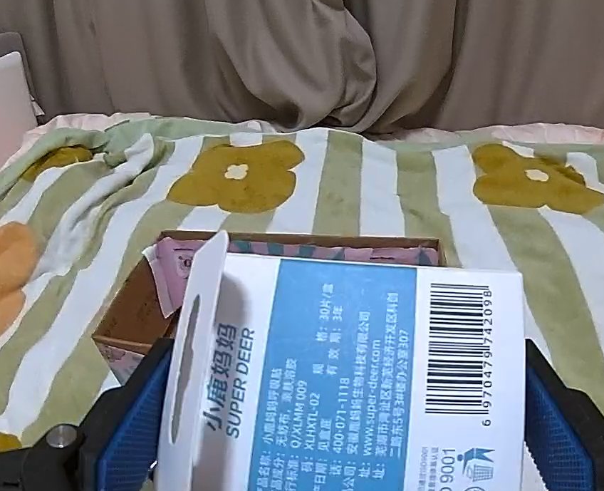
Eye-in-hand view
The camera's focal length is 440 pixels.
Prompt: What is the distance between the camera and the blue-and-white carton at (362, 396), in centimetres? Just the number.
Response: 9.3

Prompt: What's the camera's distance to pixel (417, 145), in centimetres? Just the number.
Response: 87.9

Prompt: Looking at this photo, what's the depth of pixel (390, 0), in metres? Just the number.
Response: 0.824

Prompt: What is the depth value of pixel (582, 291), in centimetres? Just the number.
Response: 44.0

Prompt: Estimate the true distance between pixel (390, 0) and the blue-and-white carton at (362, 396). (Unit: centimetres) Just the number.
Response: 93.7

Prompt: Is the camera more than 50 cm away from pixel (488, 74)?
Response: Yep

